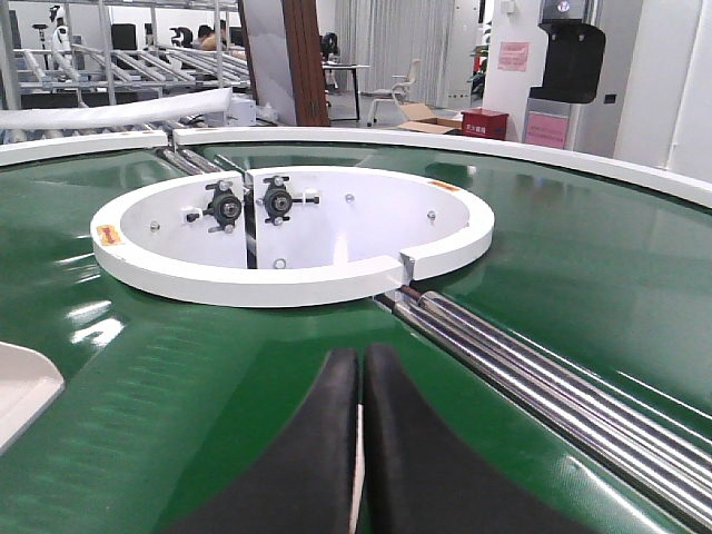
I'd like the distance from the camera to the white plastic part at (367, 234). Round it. About 116 cm
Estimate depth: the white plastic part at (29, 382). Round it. About 50 cm
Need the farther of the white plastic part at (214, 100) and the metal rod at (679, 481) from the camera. The white plastic part
